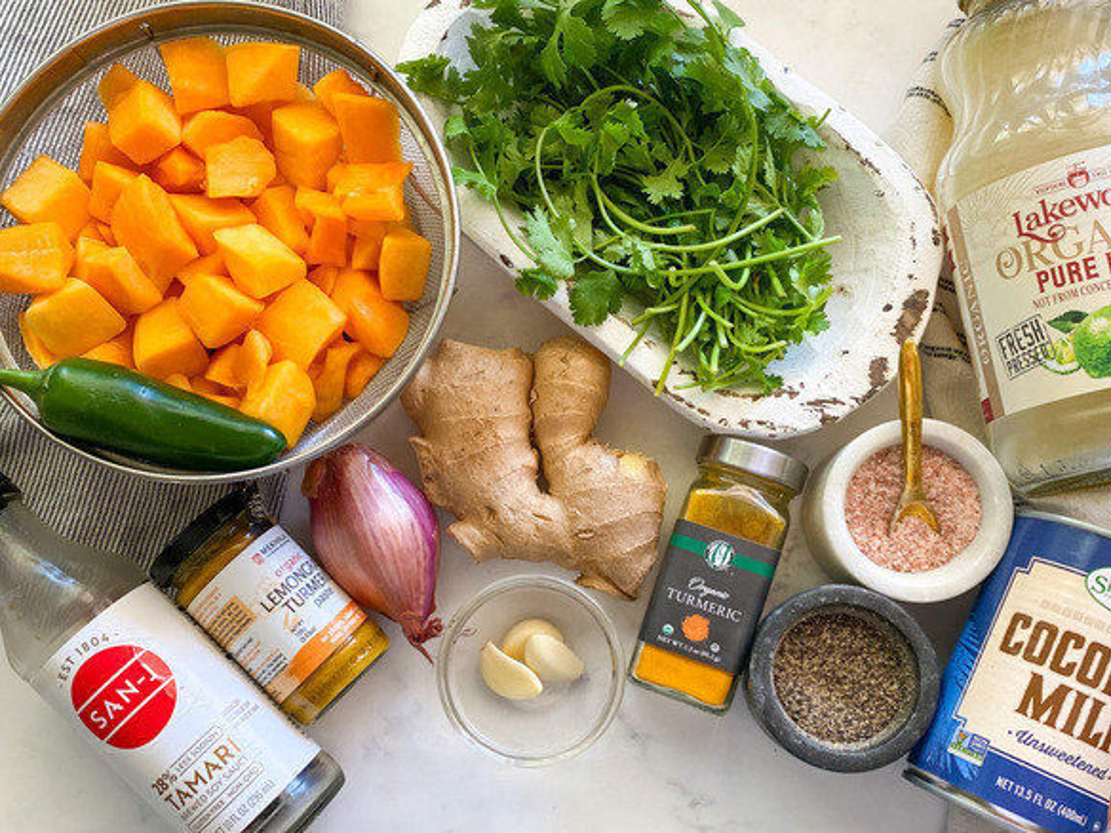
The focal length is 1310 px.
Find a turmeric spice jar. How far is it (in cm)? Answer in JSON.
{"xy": [716, 573], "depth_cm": 51.5}
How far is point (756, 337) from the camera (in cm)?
51.1
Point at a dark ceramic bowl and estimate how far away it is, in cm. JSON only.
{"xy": [895, 727], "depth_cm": 50.1}
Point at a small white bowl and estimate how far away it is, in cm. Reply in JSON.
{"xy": [885, 579], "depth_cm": 50.6}
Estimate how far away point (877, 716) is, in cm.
50.6
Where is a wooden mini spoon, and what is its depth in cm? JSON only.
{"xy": [912, 442], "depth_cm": 50.7}
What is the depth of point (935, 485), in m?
0.52
